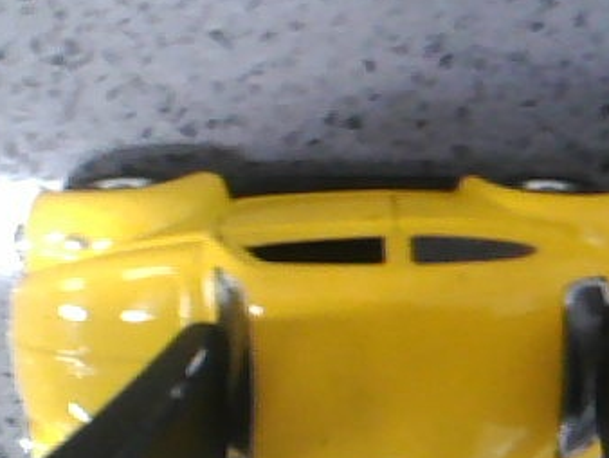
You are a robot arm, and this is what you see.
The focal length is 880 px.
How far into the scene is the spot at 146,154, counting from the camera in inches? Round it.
6 inches

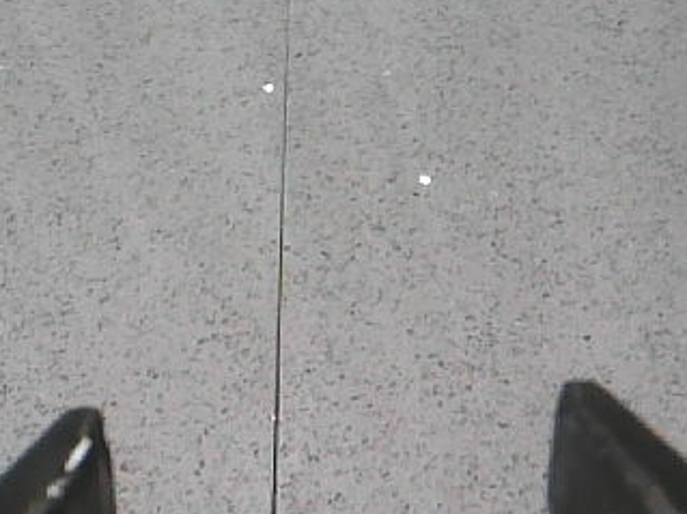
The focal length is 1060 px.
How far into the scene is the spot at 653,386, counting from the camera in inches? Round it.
16 inches

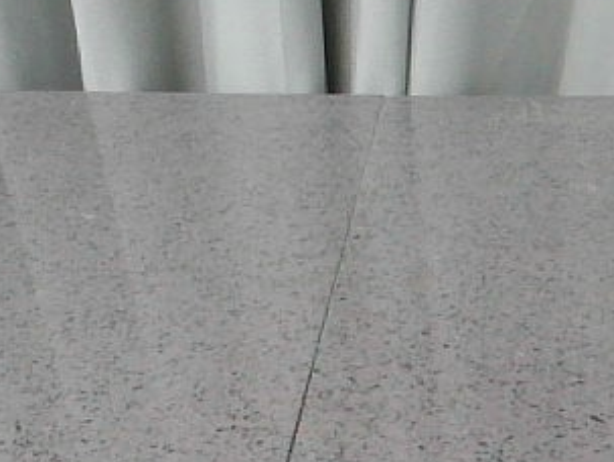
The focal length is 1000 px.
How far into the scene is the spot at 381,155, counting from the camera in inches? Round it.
25 inches

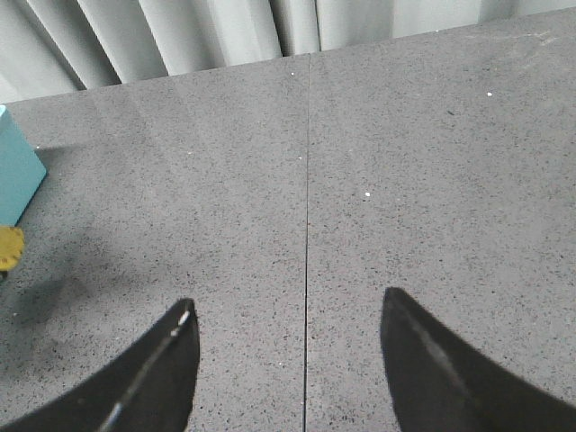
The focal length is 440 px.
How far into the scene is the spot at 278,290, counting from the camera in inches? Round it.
16 inches

